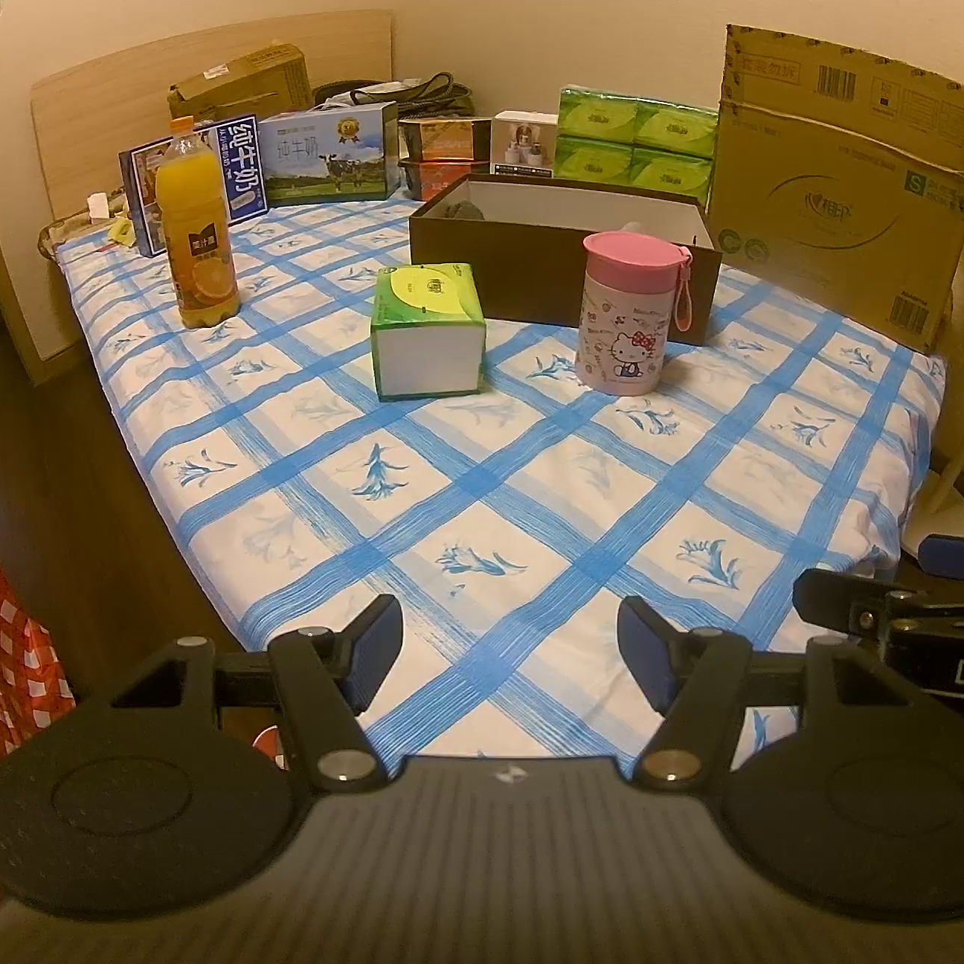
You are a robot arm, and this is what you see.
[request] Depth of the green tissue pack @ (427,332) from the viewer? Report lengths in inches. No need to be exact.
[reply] 18 inches
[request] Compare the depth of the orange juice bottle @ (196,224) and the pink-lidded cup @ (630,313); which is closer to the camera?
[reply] the pink-lidded cup
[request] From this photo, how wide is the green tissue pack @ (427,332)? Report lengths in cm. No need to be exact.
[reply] 10 centimetres
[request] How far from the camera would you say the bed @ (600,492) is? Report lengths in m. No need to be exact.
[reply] 0.42 metres
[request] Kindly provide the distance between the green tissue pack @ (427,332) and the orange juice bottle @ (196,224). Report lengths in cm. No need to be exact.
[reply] 36 centimetres
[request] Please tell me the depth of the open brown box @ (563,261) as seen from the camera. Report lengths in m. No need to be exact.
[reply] 0.56 metres
